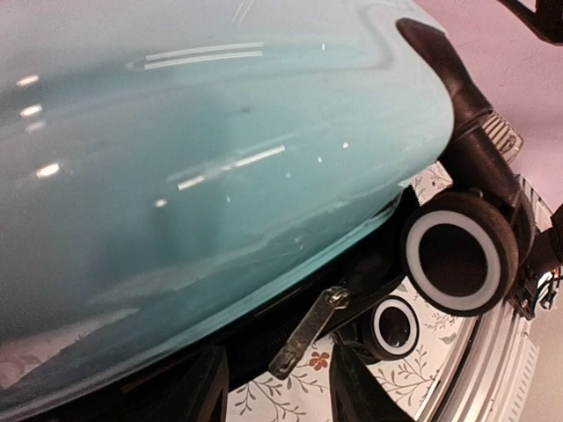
Pixel (425, 321) is how far from the camera? A rough figure will do.
Answer:
Depth: 273mm.
How far into the scene is pixel (70, 411), counting from the camera? A rough figure will do.
Answer:
Around 75mm.
I want to know how far the wheels at (459, 262) is from the camera. A rough figure will do.
Answer:
Its depth is about 105mm.
Along the viewing direction, how far away is pixel (378, 218)? A rough figure will do.
Answer:
About 135mm.
Looking at this photo, what's the depth of pixel (527, 239)? A rough figure will do.
Answer:
Looks like 103mm.
Need the closer of pixel (508, 312) and pixel (219, 400) to the camera.
Answer:
Pixel (219, 400) sits closer.
If I drew a straight line from the wheels at (459, 262) to pixel (527, 239), how long would it be? A rough figure will do.
Answer:
I get 40mm.
Roughly how far is pixel (376, 389) from pixel (70, 411) in the actual scene? A rough figure will do.
Answer:
Estimated: 107mm.
